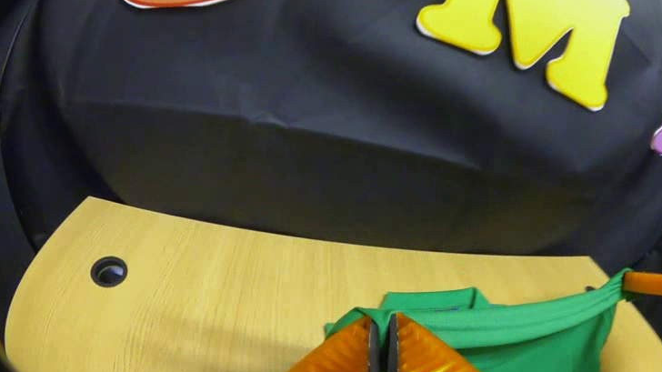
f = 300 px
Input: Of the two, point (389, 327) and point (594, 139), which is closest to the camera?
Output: point (389, 327)
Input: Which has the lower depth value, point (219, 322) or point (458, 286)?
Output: point (219, 322)
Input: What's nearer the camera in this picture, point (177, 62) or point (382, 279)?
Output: point (177, 62)
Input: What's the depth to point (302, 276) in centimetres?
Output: approx. 34.4 cm
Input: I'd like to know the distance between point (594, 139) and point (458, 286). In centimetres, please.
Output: approx. 35.6 cm
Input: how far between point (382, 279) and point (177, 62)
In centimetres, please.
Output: approx. 40.6 cm
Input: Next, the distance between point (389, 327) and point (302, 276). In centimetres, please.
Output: approx. 24.2 cm
